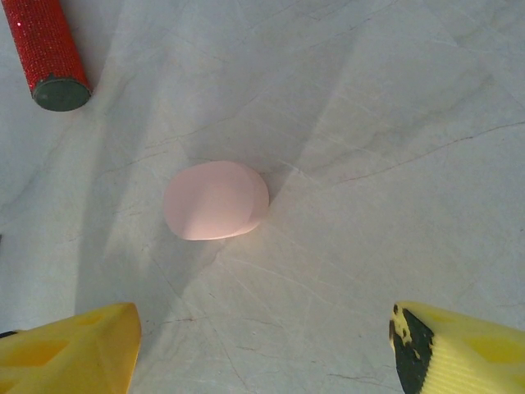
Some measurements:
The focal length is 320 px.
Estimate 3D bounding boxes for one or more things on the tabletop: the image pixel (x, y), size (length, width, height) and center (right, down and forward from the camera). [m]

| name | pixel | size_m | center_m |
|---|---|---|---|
| pink makeup sponge | [212, 200] | [0.057, 0.039, 0.025] | [-0.024, 0.003, 0.181] |

